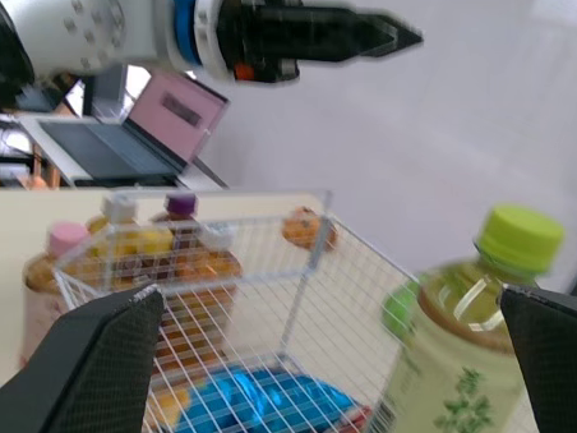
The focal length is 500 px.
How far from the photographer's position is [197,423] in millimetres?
318

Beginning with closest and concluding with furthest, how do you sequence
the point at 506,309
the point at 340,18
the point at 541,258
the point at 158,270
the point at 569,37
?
the point at 506,309 < the point at 541,258 < the point at 340,18 < the point at 158,270 < the point at 569,37

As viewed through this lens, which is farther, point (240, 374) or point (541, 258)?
point (240, 374)

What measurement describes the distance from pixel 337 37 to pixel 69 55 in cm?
16.1

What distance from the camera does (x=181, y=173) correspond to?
1.211 metres

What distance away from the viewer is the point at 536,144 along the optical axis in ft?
2.534

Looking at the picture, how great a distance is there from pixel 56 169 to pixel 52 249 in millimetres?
777

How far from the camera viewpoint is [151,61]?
13.80 inches

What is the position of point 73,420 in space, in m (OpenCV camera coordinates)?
(-0.027, 0.025, 0.060)

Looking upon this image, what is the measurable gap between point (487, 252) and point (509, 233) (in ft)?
0.044

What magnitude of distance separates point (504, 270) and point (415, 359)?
5.5 centimetres

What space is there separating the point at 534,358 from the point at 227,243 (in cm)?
38.0

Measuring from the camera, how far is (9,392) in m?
0.060

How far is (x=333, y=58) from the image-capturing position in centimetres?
31.1

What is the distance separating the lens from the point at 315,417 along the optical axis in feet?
1.185

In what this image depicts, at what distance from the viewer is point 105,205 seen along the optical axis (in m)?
0.460

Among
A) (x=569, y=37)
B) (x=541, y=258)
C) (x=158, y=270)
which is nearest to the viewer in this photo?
(x=541, y=258)

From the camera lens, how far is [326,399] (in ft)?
1.206

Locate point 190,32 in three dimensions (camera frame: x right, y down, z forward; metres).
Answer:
(-0.062, -0.116, 0.328)

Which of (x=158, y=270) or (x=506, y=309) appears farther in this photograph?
(x=158, y=270)

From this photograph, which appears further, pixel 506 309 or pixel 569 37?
pixel 569 37

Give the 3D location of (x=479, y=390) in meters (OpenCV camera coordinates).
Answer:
(0.081, 0.074, 0.205)
